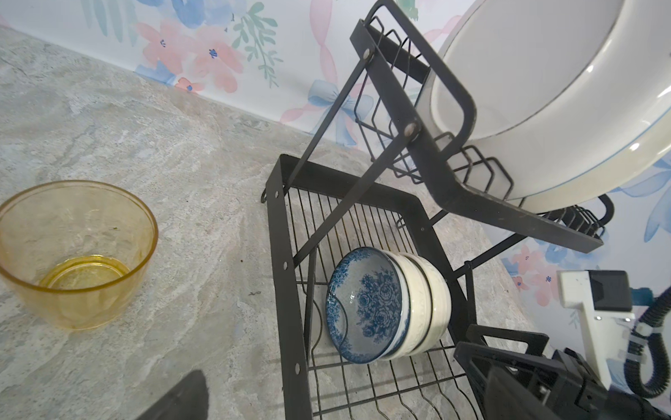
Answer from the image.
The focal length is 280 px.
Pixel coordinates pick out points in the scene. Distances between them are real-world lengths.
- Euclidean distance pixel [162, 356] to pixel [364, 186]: 223mm.
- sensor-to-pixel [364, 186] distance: 214mm.
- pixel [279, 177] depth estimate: 361mm.
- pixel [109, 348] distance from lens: 236mm.
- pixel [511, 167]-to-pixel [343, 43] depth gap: 324mm.
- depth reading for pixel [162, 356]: 250mm.
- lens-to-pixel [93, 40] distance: 418mm.
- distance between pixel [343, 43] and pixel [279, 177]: 287mm.
